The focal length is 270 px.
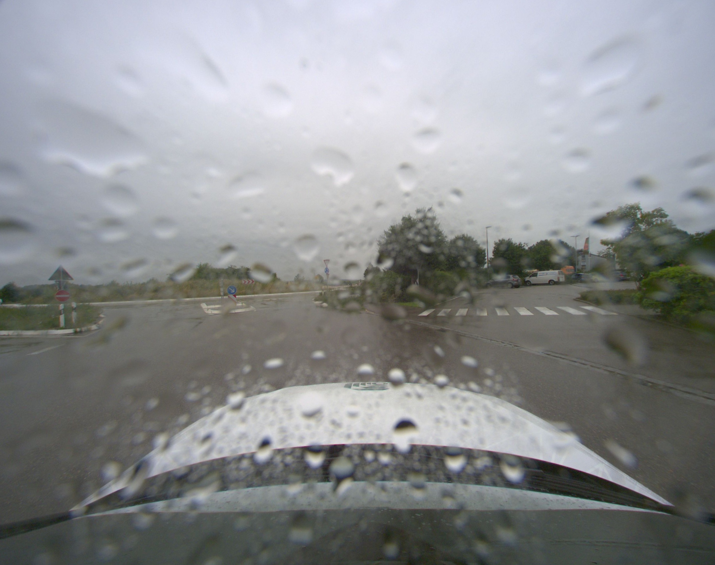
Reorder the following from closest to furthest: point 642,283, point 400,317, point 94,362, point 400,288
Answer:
point 94,362, point 642,283, point 400,317, point 400,288

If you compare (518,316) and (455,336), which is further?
(518,316)

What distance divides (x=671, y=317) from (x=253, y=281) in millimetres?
36457

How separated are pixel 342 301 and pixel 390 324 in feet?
26.7

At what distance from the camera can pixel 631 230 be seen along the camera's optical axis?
1178 centimetres

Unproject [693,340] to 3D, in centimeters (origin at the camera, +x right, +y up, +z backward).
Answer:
(690, -123, -557)

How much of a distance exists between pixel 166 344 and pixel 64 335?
8212 mm

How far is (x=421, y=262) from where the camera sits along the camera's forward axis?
17004mm

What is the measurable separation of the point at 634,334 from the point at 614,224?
29.2 feet

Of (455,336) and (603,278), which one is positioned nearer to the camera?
(455,336)

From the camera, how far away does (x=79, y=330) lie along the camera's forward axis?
12.0 metres

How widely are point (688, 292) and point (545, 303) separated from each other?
20.5 feet

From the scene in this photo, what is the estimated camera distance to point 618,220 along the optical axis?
1194 centimetres

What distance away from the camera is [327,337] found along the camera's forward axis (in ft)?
25.3

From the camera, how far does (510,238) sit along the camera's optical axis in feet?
129

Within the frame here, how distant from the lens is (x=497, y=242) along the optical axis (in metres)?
39.8

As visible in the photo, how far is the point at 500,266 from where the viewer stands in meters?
39.1

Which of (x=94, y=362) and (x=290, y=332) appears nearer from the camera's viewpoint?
(x=94, y=362)

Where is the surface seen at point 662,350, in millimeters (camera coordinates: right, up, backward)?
(5663, -1299, -5048)

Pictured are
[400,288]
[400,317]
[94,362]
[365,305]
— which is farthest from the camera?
[400,288]

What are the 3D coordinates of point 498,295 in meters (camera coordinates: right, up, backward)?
(9.31, -1.01, -18.31)

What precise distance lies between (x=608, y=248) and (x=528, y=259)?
2729 centimetres

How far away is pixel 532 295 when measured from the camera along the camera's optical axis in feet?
55.7
